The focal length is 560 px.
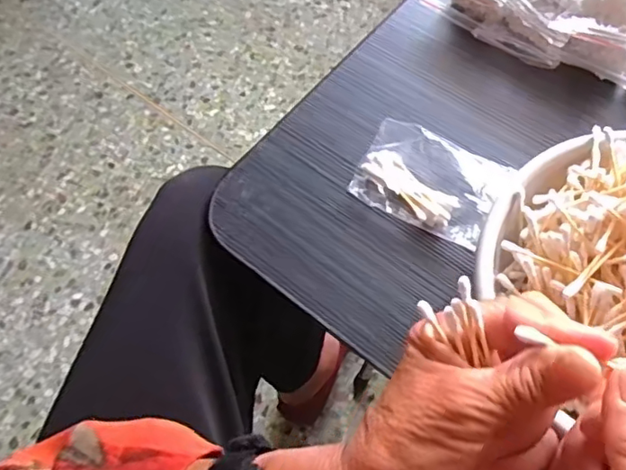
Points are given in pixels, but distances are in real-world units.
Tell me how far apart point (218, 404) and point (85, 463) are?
0.114m

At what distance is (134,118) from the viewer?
1145 mm

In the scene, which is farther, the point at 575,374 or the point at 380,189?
the point at 380,189

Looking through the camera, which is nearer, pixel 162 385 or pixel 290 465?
pixel 290 465

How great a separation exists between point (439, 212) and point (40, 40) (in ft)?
3.853

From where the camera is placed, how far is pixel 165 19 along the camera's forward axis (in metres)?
1.243

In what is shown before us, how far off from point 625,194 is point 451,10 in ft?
0.790

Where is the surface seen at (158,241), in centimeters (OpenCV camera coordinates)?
(-10.6, 0.2, 44.3)

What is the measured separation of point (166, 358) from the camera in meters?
0.423

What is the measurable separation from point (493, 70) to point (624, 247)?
217 mm

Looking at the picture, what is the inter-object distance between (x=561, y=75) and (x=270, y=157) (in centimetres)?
24.7

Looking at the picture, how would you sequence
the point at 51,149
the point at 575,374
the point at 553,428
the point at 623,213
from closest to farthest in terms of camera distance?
the point at 575,374
the point at 553,428
the point at 623,213
the point at 51,149

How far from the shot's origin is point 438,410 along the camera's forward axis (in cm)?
22.6

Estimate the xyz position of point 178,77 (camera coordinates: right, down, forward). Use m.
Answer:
(-0.255, -0.316, 1.167)

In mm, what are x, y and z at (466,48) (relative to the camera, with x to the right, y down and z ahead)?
(132, -161, 455)

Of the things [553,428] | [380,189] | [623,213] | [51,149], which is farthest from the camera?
[51,149]

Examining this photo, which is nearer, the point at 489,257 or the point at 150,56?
the point at 489,257

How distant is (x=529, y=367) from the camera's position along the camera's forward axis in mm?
218

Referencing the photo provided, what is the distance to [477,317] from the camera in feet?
0.786

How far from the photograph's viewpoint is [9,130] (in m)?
1.205

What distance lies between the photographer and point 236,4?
3.982 feet

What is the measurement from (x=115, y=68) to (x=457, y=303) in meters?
1.127

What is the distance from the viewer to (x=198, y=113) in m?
1.115
